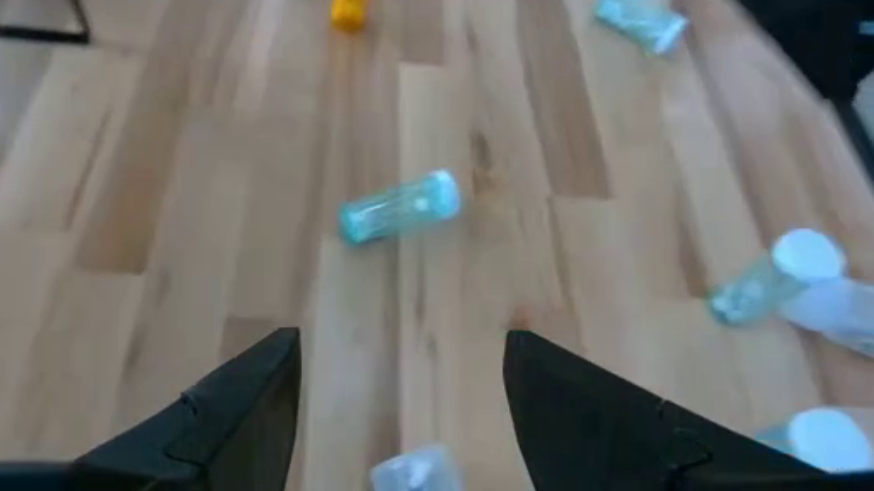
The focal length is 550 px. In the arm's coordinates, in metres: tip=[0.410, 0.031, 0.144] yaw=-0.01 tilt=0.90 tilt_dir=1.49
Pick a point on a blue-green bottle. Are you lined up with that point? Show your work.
Blue-green bottle: at (401, 207)
Spot straight below the gripper: (359, 489)
Gap right in the image ≈ 0.022 m
Gap up in the image ≈ 0.141 m
Image right, in the arm's axes = (cos(yaw), sin(yaw)) = (cos(-0.01), sin(-0.01)) = (1.000, -0.010)
Image up, in the arm's axes = (-sin(yaw), cos(yaw)) = (0.010, 1.000)
Move = gap right × image right + gap up × image up = 0.022 × (1.000, -0.010) + 0.141 × (0.010, 1.000) = (0.023, 0.141) m
New position = tip + move = (0.410, 0.031) + (0.023, 0.141) = (0.433, 0.172) m
Distance to move = √(0.023² + 0.141²) = 0.143 m
Lined up (within 0.02 m)? 0.143 ≥ 0.02, so no
